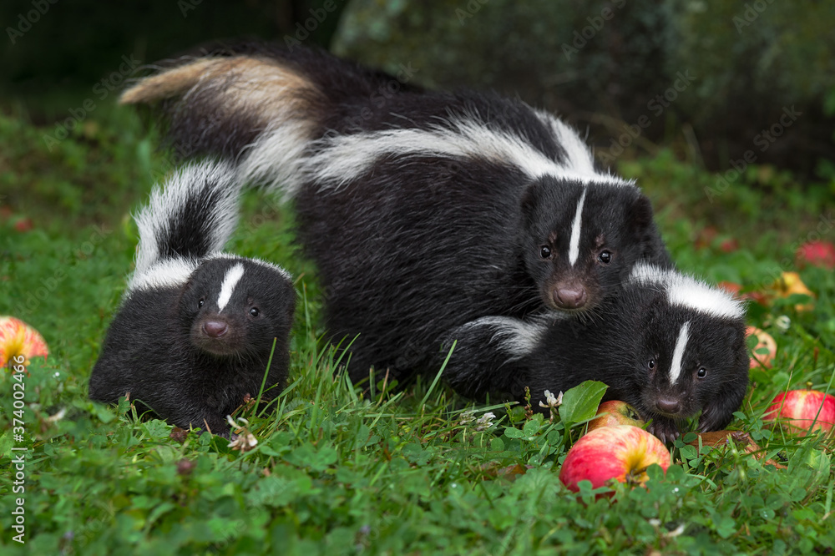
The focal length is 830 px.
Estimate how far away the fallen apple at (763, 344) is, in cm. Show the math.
Endpoints: (751, 325), (751, 368)
Physical size ≈ 24.3 cm
Size in pixels = 368 − 325 = 43 px
Depth = focal length × physical size ÷ size in pixels = 830 × 24.3 ÷ 43 = 469.0 cm
